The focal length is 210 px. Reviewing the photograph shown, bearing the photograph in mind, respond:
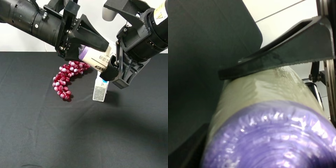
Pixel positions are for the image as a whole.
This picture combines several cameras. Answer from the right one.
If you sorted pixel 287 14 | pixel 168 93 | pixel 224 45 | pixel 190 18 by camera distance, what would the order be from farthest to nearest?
1. pixel 287 14
2. pixel 224 45
3. pixel 190 18
4. pixel 168 93

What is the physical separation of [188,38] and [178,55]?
0.046 metres

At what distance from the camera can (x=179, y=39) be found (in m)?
0.400

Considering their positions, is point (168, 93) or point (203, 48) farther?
point (203, 48)

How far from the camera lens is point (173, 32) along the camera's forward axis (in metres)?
0.393

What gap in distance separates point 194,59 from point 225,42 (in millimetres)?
119

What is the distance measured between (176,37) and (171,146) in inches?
7.47

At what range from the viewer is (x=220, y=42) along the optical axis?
0.498m

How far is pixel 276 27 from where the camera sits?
0.659 meters

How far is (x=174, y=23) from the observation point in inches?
15.70

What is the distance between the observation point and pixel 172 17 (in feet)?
1.302

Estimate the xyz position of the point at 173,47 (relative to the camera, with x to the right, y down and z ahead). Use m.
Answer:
(-0.139, -0.065, 0.387)

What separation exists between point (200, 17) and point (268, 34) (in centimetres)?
27.3

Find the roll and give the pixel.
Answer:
(264, 105)

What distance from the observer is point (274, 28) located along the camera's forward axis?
66.1 centimetres

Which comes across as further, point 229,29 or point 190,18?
point 229,29

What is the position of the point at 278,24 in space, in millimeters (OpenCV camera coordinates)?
(82, -183, 652)

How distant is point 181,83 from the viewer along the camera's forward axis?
38.4cm
